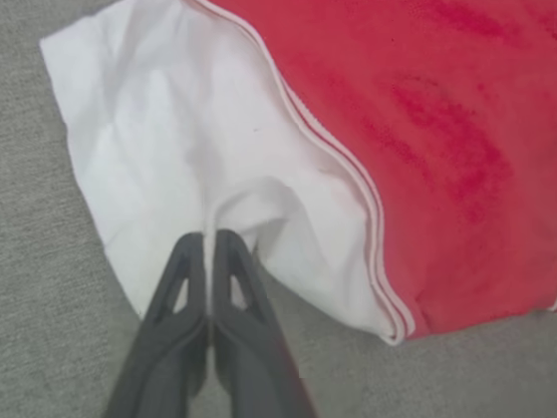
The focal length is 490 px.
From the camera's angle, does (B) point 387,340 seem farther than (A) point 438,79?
No

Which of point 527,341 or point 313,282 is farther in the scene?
point 527,341

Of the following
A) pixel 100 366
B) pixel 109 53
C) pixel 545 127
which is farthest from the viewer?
pixel 545 127

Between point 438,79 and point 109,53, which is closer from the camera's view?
point 109,53

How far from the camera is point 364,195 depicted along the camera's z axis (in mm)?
176

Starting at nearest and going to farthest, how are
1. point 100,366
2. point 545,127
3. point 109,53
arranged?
1. point 100,366
2. point 109,53
3. point 545,127

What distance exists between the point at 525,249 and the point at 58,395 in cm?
17.4

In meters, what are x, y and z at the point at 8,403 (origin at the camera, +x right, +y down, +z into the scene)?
(-0.080, 0.058, 0.137)

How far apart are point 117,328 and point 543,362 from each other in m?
0.156

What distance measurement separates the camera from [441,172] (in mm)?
197

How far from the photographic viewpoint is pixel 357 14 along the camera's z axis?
0.220 meters

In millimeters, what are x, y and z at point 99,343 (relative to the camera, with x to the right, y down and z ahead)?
(-56, 43, 150)

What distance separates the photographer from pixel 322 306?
15.5 cm

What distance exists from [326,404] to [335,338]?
0.072 ft

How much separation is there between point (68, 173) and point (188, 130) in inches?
1.76

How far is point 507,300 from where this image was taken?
188 mm

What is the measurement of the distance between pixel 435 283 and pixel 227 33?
0.403 ft

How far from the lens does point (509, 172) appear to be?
20.2 cm

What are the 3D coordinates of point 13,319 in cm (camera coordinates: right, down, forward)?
(-8.2, 3.4, 14.4)

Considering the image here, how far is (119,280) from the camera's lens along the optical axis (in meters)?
0.156

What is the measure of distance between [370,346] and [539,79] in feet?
0.490

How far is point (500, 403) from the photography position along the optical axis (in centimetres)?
17.9

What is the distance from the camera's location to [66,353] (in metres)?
0.146
